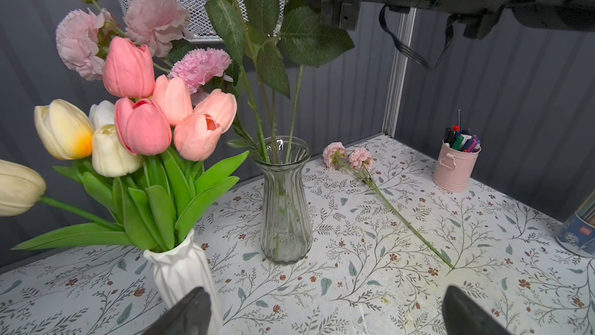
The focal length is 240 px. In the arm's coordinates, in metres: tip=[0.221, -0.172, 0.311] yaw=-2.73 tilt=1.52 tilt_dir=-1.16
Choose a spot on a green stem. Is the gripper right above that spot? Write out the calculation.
Green stem: pixel (45, 200)
Spot straight below the gripper: below the image
Gap right in the image ≈ -0.216 m
Gap up in the image ≈ 0.089 m
Image right, in the arm's axes = (cos(yaw), sin(yaw)) = (cos(-2.73), sin(-2.73)) = (-0.916, -0.400)
Image up, in the arm's axes = (-sin(yaw), cos(yaw)) = (0.400, -0.916)
Move = gap right × image right + gap up × image up = -0.216 × (-0.916, -0.400) + 0.089 × (0.400, -0.916) = (0.233, 0.005) m
New position = tip + move = (0.221, -0.172) + (0.233, 0.005) = (0.454, -0.167) m
Length of the move = √(0.233² + 0.005²) = 0.233 m
Lined up (within 0.02 m)? 0.233 ≥ 0.02, so no
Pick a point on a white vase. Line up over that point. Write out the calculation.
White vase: pixel (180, 265)
Spot straight below the gripper: below the image
Gap right in the image ≈ -0.163 m
Gap up in the image ≈ 0.124 m
Image right, in the arm's axes = (cos(yaw), sin(yaw)) = (cos(-2.73), sin(-2.73)) = (-0.916, -0.400)
Image up, in the arm's axes = (-sin(yaw), cos(yaw)) = (0.400, -0.916)
Move = gap right × image right + gap up × image up = -0.163 × (-0.916, -0.400) + 0.124 × (0.400, -0.916) = (0.199, -0.048) m
New position = tip + move = (0.221, -0.172) + (0.199, -0.048) = (0.420, -0.220) m
Length of the move = √(0.199² + (-0.048)²) = 0.205 m
Lined up to begin with (within 0.02 m)? 0.205 ≥ 0.02, so no
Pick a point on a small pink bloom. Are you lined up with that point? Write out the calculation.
Small pink bloom: pixel (156, 18)
Spot straight below the gripper: below the image
Gap right in the image ≈ -0.192 m
Gap up in the image ≈ 0.255 m
Image right, in the arm's axes = (cos(yaw), sin(yaw)) = (cos(-2.73), sin(-2.73)) = (-0.916, -0.400)
Image up, in the arm's axes = (-sin(yaw), cos(yaw)) = (0.400, -0.916)
Move = gap right × image right + gap up × image up = -0.192 × (-0.916, -0.400) + 0.255 × (0.400, -0.916) = (0.278, -0.157) m
New position = tip + move = (0.221, -0.172) + (0.278, -0.157) = (0.499, -0.329) m
Length of the move = √(0.278² + (-0.157)²) = 0.319 m
Lined up (within 0.02 m)? 0.319 ≥ 0.02, so no
